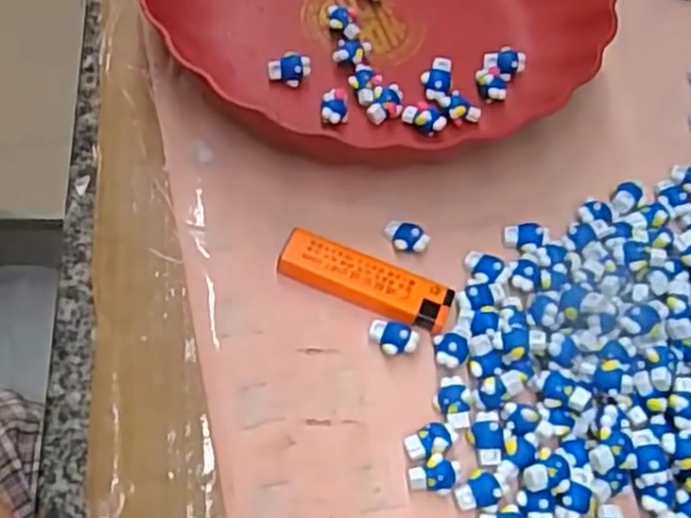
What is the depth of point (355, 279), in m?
0.334
